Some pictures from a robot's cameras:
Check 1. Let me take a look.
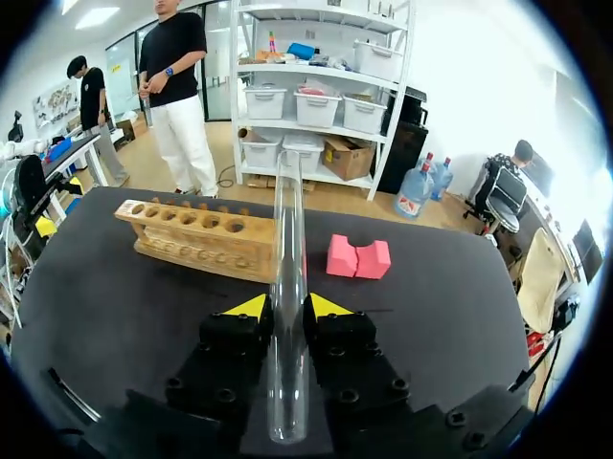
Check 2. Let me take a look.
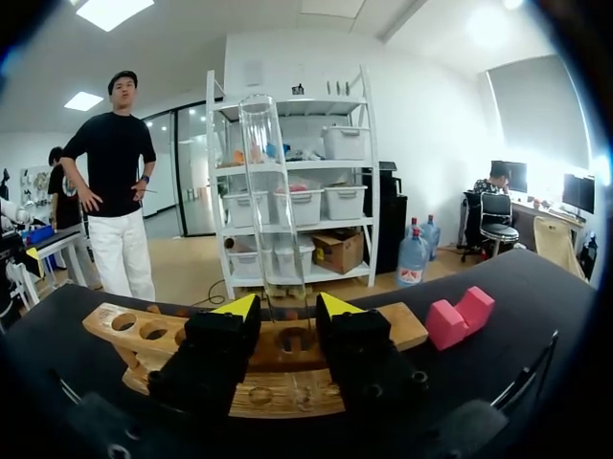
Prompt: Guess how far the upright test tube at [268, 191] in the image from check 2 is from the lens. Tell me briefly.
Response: Close to 0.10 meters.

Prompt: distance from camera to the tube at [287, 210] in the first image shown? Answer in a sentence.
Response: I'd say 0.14 meters.

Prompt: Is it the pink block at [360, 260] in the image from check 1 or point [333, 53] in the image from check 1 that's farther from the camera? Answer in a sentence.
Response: That's point [333, 53] in the image from check 1.

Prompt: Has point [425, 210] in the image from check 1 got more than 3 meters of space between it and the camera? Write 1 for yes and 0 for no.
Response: 0

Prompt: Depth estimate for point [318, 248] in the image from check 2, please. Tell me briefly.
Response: Roughly 1.58 meters.

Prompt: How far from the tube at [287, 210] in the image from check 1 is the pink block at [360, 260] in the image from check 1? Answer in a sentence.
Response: I'd say 0.17 meters.

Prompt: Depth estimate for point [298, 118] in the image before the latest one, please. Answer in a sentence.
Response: Point [298, 118] in the image before the latest one sits about 1.21 meters away.

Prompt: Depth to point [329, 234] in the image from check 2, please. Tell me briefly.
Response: About 1.54 meters from the camera.

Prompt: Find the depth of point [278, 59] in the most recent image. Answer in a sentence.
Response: I'd say 1.47 meters.

